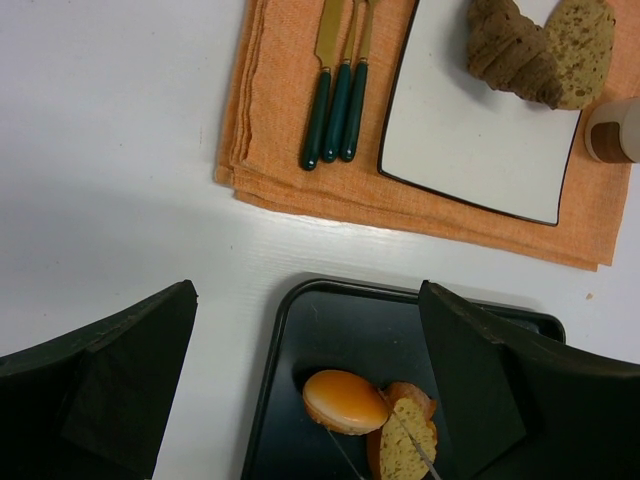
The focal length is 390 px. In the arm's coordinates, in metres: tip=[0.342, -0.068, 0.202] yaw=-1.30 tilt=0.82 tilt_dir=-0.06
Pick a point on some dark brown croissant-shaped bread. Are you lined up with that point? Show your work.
Dark brown croissant-shaped bread: at (510, 57)
Spot straight below the gripper: (239, 240)
Error right in the picture ≈ 0.205 m
Error up in the picture ≈ 0.144 m
Picture right, in the arm's axes = (cos(yaw), sin(yaw)) = (cos(-1.30), sin(-1.30)) = (0.267, -0.964)
Picture up, in the arm's axes = (-sin(yaw), cos(yaw)) = (0.964, 0.267)
Move = error right × picture right + error up × picture up = 0.205 × (0.267, -0.964) + 0.144 × (0.964, 0.267) = (0.194, -0.159) m
Goal = tip + move = (0.342, -0.068) + (0.194, -0.159) = (0.536, -0.227) m
Distance to move = √(0.194² + (-0.159)²) = 0.251 m
Lined up (within 0.02 m)? 0.251 ≥ 0.02, so no
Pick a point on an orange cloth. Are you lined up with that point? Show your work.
Orange cloth: at (276, 65)
Spot straight below the gripper: (239, 240)
Error right in the picture ≈ 0.029 m
Error up in the picture ≈ 0.138 m
Picture right, in the arm's axes = (cos(yaw), sin(yaw)) = (cos(-1.30), sin(-1.30)) = (0.267, -0.964)
Picture up, in the arm's axes = (-sin(yaw), cos(yaw)) = (0.964, 0.267)
Move = error right × picture right + error up × picture up = 0.029 × (0.267, -0.964) + 0.138 × (0.964, 0.267) = (0.141, 0.009) m
Goal = tip + move = (0.342, -0.068) + (0.141, 0.009) = (0.483, -0.059) m
Distance to move = √(0.141² + 0.009²) = 0.141 m
Lined up (within 0.02 m)? 0.141 ≥ 0.02, so no
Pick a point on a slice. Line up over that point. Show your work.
Slice: at (394, 457)
Spot straight below the gripper: (239, 240)
Error right in the picture ≈ 0.144 m
Error up in the picture ≈ -0.226 m
Picture right, in the arm's axes = (cos(yaw), sin(yaw)) = (cos(-1.30), sin(-1.30)) = (0.267, -0.964)
Picture up, in the arm's axes = (-sin(yaw), cos(yaw)) = (0.964, 0.267)
Move = error right × picture right + error up × picture up = 0.144 × (0.267, -0.964) + (-0.226) × (0.964, 0.267) = (-0.179, -0.199) m
Goal = tip + move = (0.342, -0.068) + (-0.179, -0.199) = (0.163, -0.267) m
Distance to move = √((-0.179)² + (-0.199)²) = 0.268 m
Lined up before moving (within 0.02 m)? 0.268 ≥ 0.02, so no
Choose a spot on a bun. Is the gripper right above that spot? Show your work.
Bun: at (343, 402)
Spot straight below the gripper: (239, 240)
Error right in the picture ≈ 0.080 m
Error up in the picture ≈ -0.144 m
Picture right, in the arm's axes = (cos(yaw), sin(yaw)) = (cos(-1.30), sin(-1.30)) = (0.267, -0.964)
Picture up, in the arm's axes = (-sin(yaw), cos(yaw)) = (0.964, 0.267)
Move = error right × picture right + error up × picture up = 0.080 × (0.267, -0.964) + (-0.144) × (0.964, 0.267) = (-0.117, -0.116) m
Goal = tip + move = (0.342, -0.068) + (-0.117, -0.116) = (0.225, -0.184) m
Distance to move = √((-0.117)² + (-0.116)²) = 0.165 m
Lined up (within 0.02 m)? 0.165 ≥ 0.02, so no
